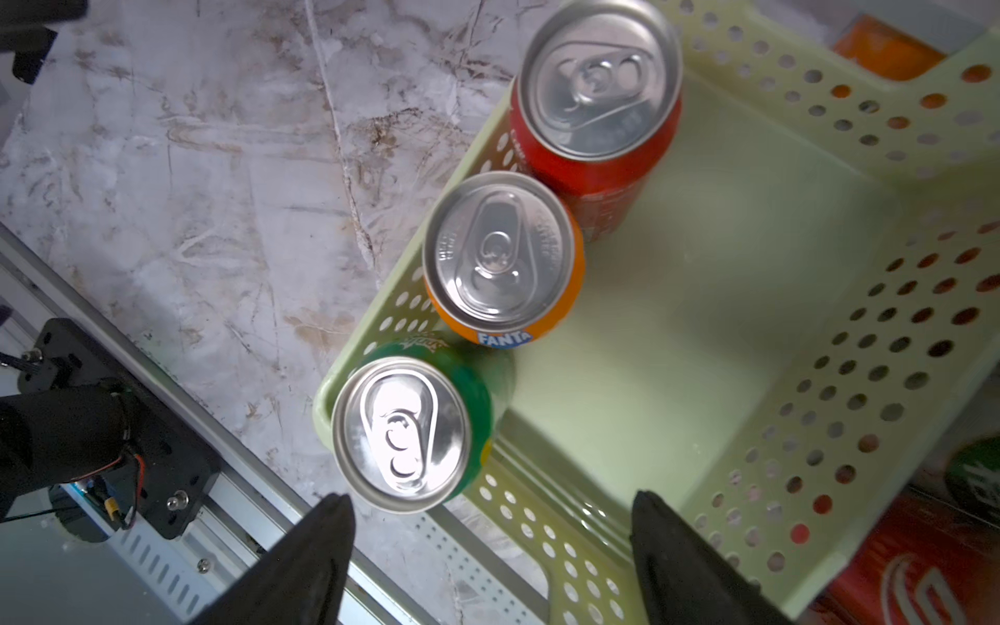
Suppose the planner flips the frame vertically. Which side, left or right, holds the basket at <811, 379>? right
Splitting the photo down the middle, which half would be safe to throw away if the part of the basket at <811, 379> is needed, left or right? left
